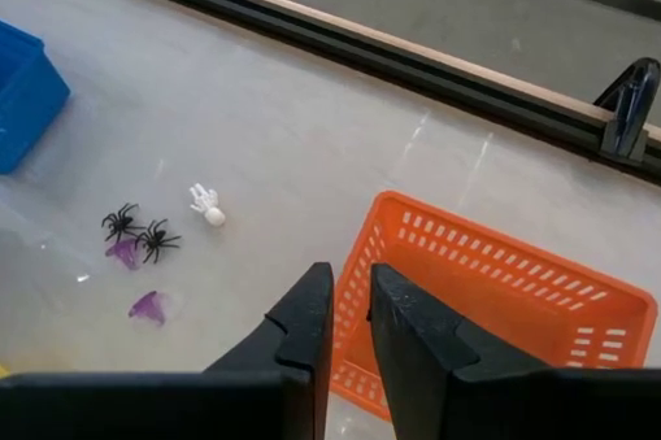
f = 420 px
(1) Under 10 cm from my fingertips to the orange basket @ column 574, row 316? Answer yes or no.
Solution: No
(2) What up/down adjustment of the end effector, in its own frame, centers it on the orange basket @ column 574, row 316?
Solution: Down: 9.2 cm
